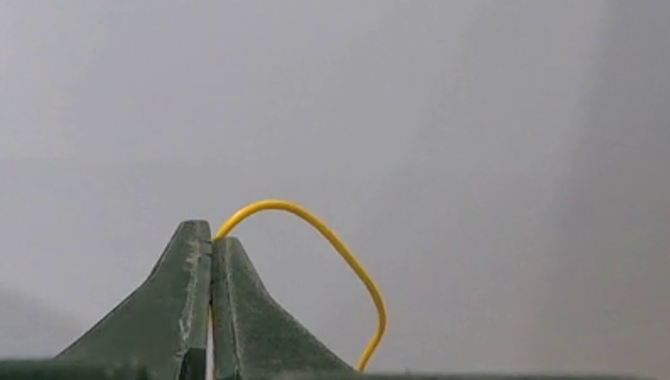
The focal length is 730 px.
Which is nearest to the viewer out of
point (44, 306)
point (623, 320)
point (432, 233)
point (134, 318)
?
point (134, 318)

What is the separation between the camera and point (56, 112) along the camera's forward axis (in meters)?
0.69

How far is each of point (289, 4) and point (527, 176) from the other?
0.31 meters

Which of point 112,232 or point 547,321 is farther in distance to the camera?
point 547,321

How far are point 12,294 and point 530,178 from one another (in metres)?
0.55

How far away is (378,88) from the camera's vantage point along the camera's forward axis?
2.518 ft

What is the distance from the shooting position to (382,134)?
2.536 feet

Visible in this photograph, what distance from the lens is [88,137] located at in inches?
27.68

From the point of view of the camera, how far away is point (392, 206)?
782mm

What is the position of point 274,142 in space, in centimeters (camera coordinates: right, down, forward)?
(-6.4, -4.9, 74.8)

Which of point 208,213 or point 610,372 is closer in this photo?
point 208,213

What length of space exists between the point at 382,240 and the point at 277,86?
0.636ft

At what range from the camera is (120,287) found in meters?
0.72

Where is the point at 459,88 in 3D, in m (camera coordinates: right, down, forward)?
(0.126, -0.106, 0.787)

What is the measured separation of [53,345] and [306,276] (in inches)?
10.58

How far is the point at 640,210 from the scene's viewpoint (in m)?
0.84

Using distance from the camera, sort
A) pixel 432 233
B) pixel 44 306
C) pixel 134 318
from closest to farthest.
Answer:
pixel 134 318
pixel 44 306
pixel 432 233

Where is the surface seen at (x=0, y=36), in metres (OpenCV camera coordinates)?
(-0.330, -0.152, 0.673)

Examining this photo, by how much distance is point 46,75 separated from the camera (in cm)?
68.8

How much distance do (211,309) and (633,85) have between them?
2.661ft

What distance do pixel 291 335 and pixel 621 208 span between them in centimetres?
80.9

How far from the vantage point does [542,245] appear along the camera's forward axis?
824 millimetres

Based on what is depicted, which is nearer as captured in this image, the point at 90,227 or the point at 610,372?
the point at 90,227
